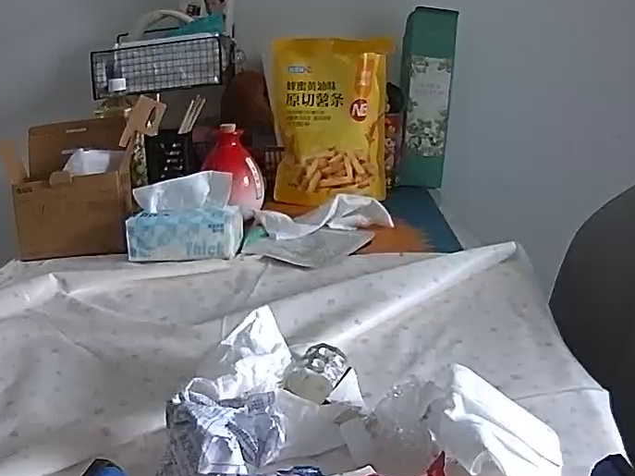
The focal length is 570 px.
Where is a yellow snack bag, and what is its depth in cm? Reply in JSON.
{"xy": [326, 84], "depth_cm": 88.2}
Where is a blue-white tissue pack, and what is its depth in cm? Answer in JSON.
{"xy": [188, 218], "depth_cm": 67.2}
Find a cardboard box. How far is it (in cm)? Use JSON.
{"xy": [65, 213], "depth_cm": 68.6}
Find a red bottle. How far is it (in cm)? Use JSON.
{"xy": [228, 155], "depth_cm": 80.1}
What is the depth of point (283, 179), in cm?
95.0
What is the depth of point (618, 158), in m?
1.149
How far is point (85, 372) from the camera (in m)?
0.457
